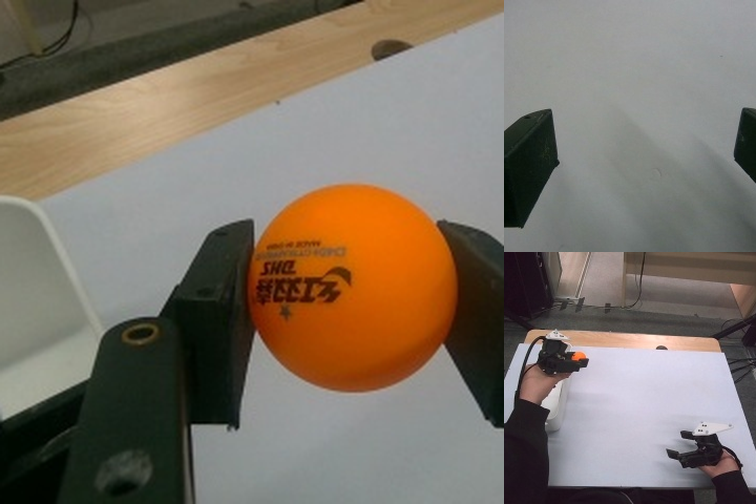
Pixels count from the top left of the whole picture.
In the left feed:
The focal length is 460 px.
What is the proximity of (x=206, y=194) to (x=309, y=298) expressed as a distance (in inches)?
9.07

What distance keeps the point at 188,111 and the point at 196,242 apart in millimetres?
138

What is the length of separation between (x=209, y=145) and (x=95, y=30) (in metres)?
1.46

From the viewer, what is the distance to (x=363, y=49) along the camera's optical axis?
1.383 feet

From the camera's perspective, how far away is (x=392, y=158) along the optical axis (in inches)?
12.62

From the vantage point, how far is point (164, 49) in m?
1.51

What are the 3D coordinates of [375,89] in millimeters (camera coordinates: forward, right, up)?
(359, 100, 131)

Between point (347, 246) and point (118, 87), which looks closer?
point (347, 246)

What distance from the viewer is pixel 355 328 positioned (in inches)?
3.14

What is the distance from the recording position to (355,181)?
1.015ft

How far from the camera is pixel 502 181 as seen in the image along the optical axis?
1.021ft

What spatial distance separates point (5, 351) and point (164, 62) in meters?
1.41

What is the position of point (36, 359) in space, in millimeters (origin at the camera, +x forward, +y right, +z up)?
(246, -110, -56)

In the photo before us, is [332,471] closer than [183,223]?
Yes

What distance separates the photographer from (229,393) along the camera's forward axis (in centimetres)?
8.0

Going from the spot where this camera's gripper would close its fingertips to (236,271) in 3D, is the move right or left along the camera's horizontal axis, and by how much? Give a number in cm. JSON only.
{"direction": "left", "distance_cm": 2.4}

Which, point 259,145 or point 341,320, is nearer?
point 341,320

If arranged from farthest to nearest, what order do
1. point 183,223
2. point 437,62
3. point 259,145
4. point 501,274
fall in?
point 437,62 → point 259,145 → point 183,223 → point 501,274

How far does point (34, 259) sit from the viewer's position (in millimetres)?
201

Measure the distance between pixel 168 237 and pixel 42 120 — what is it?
159 mm

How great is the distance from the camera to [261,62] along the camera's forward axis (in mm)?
407

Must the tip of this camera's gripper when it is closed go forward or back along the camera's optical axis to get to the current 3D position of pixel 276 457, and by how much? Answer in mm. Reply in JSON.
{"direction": "forward", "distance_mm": 110}

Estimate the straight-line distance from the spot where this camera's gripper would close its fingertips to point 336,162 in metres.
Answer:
0.22

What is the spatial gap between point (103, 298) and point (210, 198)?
91 millimetres

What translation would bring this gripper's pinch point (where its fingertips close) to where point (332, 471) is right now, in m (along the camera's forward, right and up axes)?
(0.106, 0.018, -0.104)

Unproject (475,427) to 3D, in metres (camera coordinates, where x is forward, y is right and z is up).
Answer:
(0.224, 0.116, -0.091)

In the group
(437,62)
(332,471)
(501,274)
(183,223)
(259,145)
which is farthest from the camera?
(437,62)
